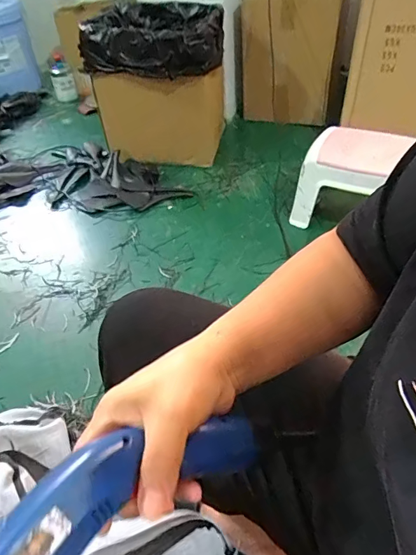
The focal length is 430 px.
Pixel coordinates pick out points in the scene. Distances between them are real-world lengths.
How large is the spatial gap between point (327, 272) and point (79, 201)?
1.117 m

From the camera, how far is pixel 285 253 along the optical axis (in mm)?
1141

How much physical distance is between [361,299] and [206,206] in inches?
38.69

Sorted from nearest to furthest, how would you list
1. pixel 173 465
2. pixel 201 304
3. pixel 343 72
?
pixel 173 465
pixel 201 304
pixel 343 72

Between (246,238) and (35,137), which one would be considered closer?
(246,238)

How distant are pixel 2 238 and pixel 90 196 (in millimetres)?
291

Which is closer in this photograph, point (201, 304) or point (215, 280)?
point (201, 304)

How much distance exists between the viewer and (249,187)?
4.426 ft

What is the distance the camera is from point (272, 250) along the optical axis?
1149mm

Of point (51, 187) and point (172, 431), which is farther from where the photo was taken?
point (51, 187)

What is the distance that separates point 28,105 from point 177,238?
3.944 feet

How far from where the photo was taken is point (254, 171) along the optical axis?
1.420 m

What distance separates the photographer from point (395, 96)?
1278 millimetres

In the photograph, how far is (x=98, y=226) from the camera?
4.090 feet

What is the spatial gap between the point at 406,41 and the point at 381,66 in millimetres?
85

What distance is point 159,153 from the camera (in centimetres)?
140.8

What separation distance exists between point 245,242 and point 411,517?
0.978m

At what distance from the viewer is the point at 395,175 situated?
32.1 cm

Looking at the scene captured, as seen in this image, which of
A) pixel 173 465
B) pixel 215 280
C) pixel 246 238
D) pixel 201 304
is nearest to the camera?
pixel 173 465

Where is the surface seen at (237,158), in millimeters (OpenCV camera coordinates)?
(100, -406, 1463)

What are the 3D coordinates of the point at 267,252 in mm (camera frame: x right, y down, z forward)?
(157, -68, 1145)

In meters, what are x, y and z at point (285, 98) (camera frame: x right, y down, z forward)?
(0.261, -0.605, 1.459)

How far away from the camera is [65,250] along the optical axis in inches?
46.41
